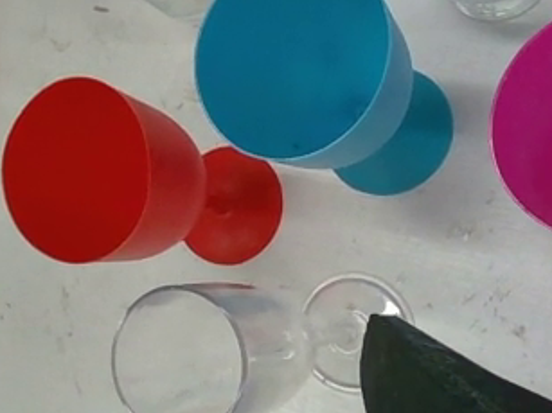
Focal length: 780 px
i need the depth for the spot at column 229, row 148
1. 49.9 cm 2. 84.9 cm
1
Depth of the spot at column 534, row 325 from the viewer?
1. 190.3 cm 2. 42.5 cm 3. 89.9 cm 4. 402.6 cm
2
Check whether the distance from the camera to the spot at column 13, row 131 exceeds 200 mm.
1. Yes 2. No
1
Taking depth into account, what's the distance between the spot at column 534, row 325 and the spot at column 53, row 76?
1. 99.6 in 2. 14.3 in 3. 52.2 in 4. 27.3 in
2
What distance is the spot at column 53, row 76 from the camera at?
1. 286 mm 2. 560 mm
2
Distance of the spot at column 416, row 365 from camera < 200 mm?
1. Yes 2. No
1
